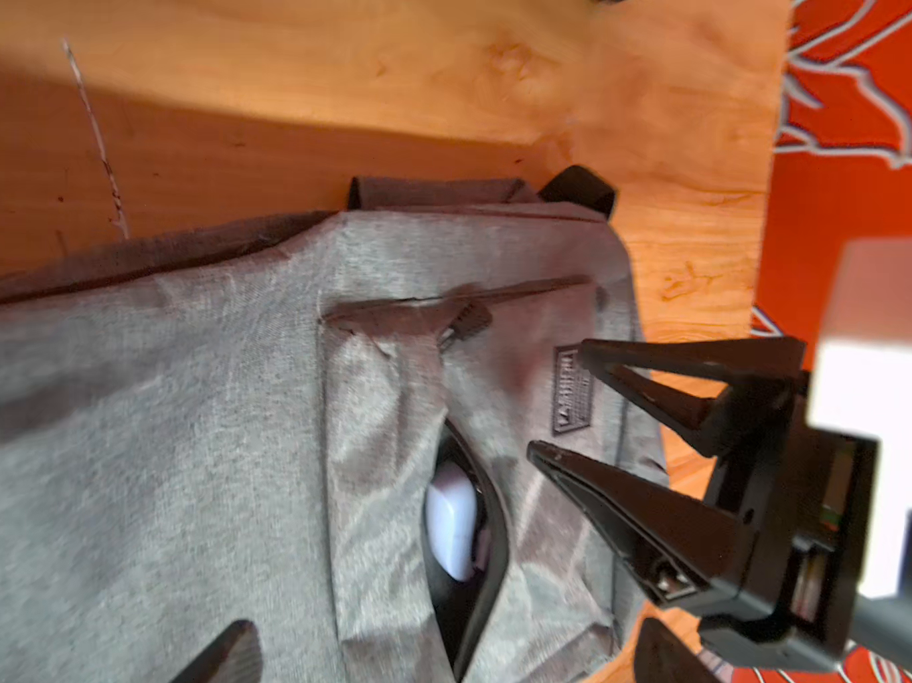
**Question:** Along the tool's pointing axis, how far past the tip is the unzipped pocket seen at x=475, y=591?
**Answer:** 9.6 cm.

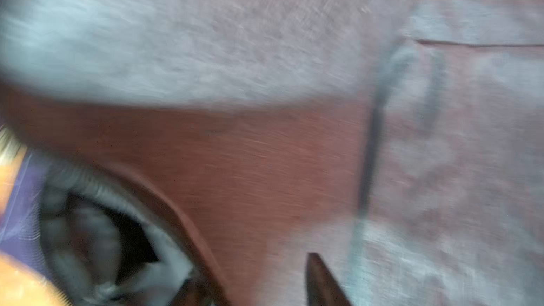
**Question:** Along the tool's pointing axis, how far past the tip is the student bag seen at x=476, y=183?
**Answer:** 6.7 cm.

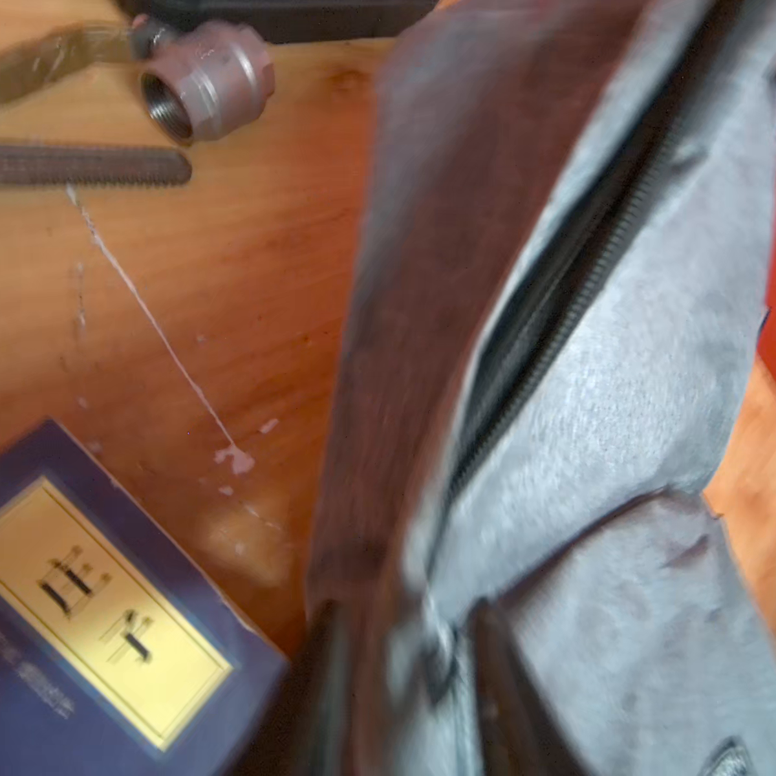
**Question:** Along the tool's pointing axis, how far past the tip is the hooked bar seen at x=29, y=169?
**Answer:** 15.7 cm.

